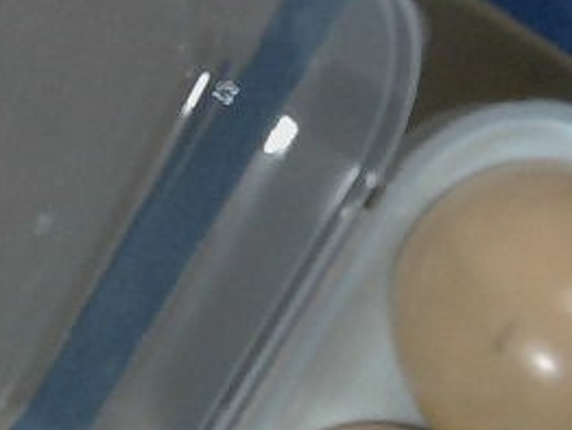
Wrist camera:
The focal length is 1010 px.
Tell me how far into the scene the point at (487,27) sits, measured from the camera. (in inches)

6.6 inches.

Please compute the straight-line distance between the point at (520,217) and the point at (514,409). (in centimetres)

2.4 centimetres.

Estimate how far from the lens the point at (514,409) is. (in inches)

4.8 inches.

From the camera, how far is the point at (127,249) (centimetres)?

17.6 centimetres.

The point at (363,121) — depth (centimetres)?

16.6 centimetres.

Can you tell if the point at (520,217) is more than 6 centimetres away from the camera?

Yes.

